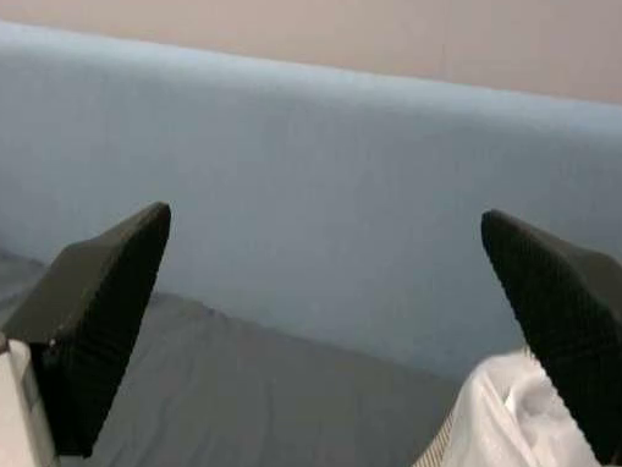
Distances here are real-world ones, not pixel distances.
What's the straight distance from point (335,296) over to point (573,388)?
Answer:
630 millimetres
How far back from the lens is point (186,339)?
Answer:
645 millimetres
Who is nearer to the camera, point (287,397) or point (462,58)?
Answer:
point (287,397)
